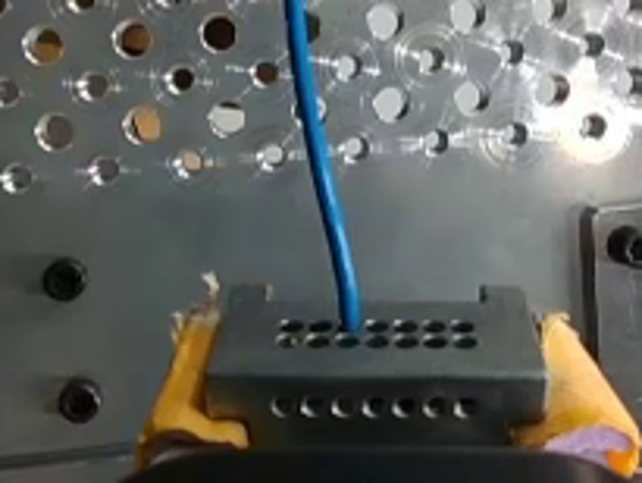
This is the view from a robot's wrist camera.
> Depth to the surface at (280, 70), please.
22.4 cm
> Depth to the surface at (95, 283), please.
23.1 cm
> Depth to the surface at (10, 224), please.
22.7 cm
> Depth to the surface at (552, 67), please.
22.9 cm
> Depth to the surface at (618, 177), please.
23.5 cm
